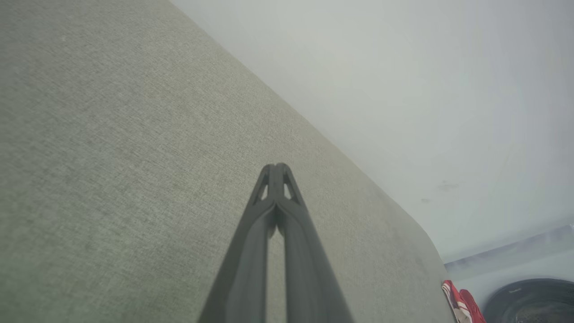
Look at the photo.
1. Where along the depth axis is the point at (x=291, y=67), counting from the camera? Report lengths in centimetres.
Estimated at 63.0 centimetres.
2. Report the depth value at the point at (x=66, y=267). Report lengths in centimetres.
About 11.6 centimetres from the camera.
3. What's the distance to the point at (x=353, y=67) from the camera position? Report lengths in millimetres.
It's about 611 millimetres away.
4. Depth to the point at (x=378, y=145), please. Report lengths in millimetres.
Roughly 746 millimetres.
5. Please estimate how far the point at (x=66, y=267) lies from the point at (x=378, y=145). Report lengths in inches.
approx 30.3 inches
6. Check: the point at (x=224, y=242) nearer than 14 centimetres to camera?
Nope.
